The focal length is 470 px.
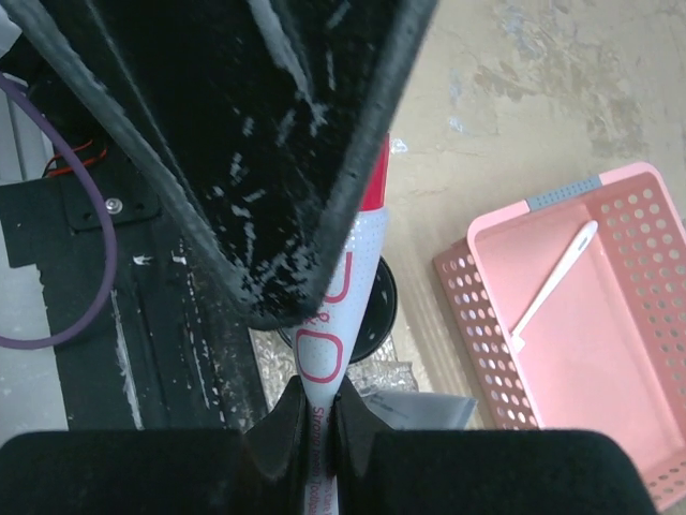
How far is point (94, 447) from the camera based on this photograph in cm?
3.3

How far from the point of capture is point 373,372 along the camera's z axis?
1.063ft

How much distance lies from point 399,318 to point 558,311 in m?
0.168

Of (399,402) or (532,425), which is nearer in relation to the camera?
(399,402)

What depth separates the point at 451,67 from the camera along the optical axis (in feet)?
1.603

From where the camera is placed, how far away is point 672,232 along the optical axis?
42.2 centimetres

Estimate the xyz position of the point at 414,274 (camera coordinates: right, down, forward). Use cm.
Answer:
(6.6, 1.6, 43.5)

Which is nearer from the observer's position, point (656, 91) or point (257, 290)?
point (257, 290)

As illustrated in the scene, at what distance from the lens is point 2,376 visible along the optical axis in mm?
328

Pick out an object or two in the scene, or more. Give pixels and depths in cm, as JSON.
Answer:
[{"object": "pink basket", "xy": [466, 311], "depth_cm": 40.6}]

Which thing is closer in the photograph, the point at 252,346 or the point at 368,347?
the point at 368,347

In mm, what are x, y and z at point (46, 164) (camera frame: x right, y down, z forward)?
(-238, -74, 364)

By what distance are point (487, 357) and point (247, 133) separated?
0.376 meters

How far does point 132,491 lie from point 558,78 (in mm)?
594

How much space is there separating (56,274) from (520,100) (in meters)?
0.475

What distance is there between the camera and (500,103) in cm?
49.6

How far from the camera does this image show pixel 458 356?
430 millimetres

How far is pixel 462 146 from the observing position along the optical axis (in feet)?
1.556
